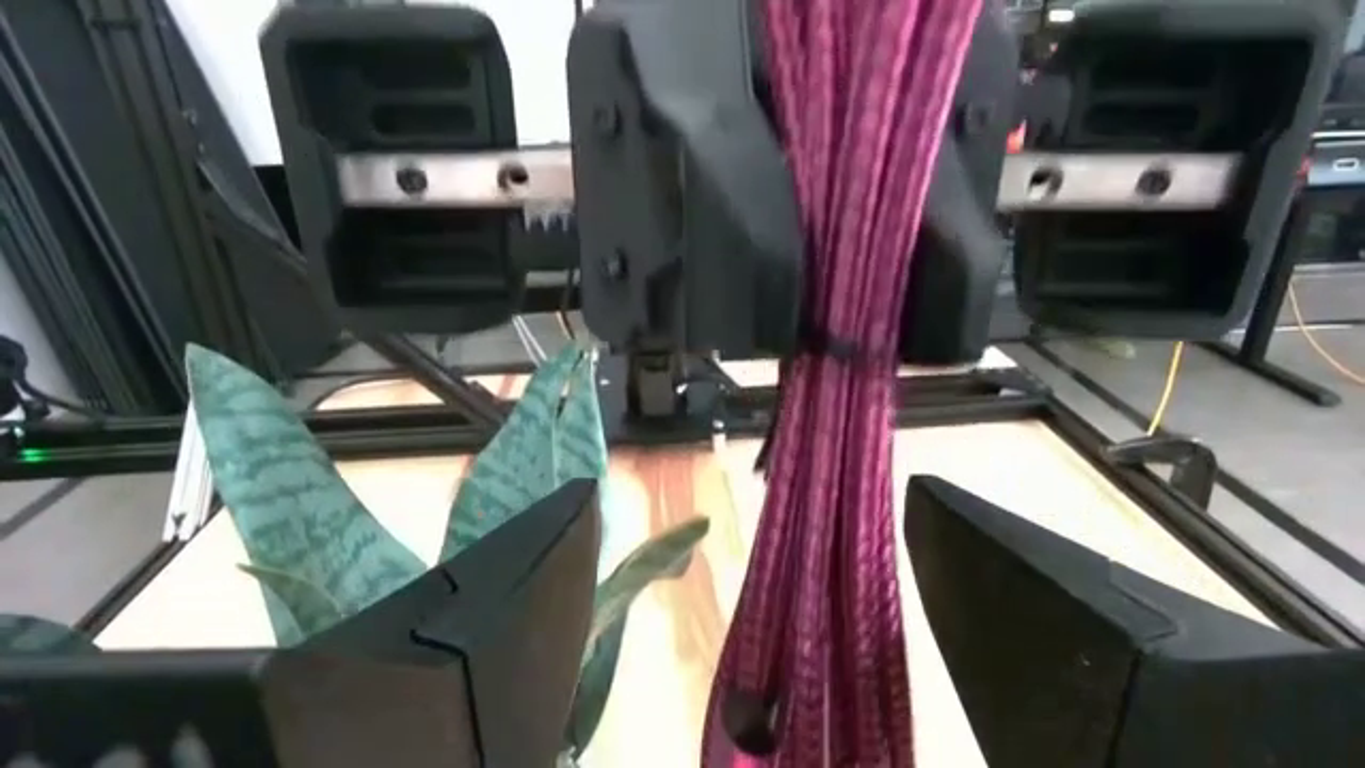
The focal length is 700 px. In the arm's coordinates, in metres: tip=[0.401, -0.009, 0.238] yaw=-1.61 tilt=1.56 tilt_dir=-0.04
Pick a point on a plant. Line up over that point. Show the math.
Plant: at (329, 564)
Where the gripper would land: (764, 501)
Error right in the picture ≈ -0.121 m
Error up in the picture ≈ 0.075 m (measured parallel to the ground, though from here the point appears below the landing spot)
Picture right, in the arm's axes = (cos(yaw), sin(yaw)) = (cos(-1.61), sin(-1.61)) = (-0.039, -0.999)
Picture up, in the arm's axes = (-sin(yaw), cos(yaw)) = (0.999, -0.039)
Move = error right × picture right + error up × picture up = -0.121 × (-0.039, -0.999) + 0.075 × (0.999, -0.039) = (0.080, 0.118) m
Goal = tip + move = (0.401, -0.009) + (0.080, 0.118) = (0.481, 0.109) m
Distance to move = √(0.080² + 0.118²) = 0.143 m
Lined up to begin with (within 0.02 m)? 0.143 ≥ 0.02, so no
